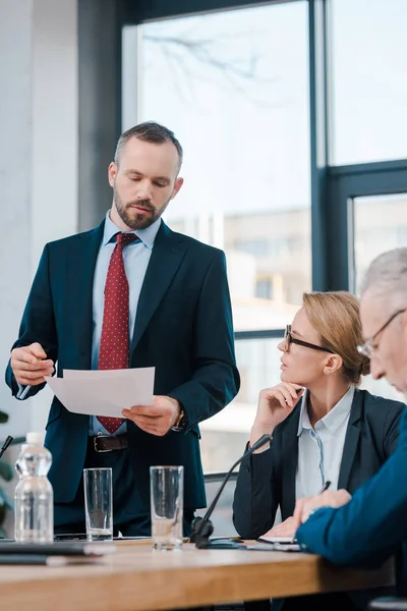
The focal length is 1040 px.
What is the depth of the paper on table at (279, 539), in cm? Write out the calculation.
Opposite edges: (258, 539), (296, 541)
Real span ≈ 7.7 cm
Span in pixels = sqrt((296 - 258)^2 + (541 - 539)^2) = 38 px
Depth = focal length * real span / span in pixels = 1040 * 7.7 / 38 = 210.7 cm
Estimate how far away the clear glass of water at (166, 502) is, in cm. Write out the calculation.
Opposite edges: (166, 466), (166, 550)
Real span ≈ 15.9 cm
Span in pixels = 550 - 466 = 84 px
Depth = focal length * real span / span in pixels = 1040 * 15.9 / 84 = 196.9 cm
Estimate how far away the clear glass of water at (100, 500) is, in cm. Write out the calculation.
Opposite edges: (97, 467), (100, 540)
Real span ≈ 15.9 cm
Span in pixels = sqrt((100 - 97)^2 + (540 - 467)^2) = 73 px
Depth = focal length * real span / span in pixels = 1040 * 15.9 / 73 = 226.5 cm
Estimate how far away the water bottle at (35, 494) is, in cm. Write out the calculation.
Opposite edges: (33, 432), (33, 542)
Real span ≈ 21.4 cm
Span in pixels = 542 - 432 = 110 px
Depth = focal length * real span / span in pixels = 1040 * 21.4 / 110 = 202.3 cm
